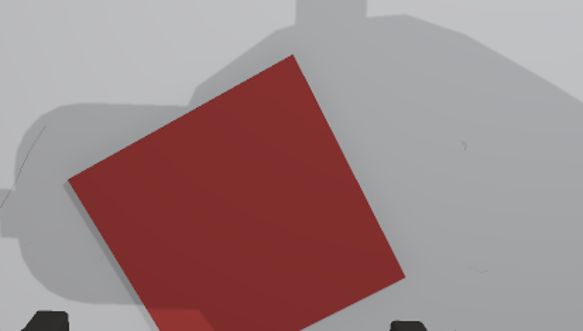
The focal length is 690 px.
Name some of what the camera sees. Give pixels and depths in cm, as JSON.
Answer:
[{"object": "tile", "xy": [239, 222], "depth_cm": 25.1}]

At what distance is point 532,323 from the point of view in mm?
270

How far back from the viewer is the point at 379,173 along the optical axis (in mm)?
256

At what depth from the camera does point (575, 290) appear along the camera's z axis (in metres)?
0.269

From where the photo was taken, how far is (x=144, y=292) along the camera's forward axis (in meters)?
0.252

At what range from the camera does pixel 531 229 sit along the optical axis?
26.4 centimetres
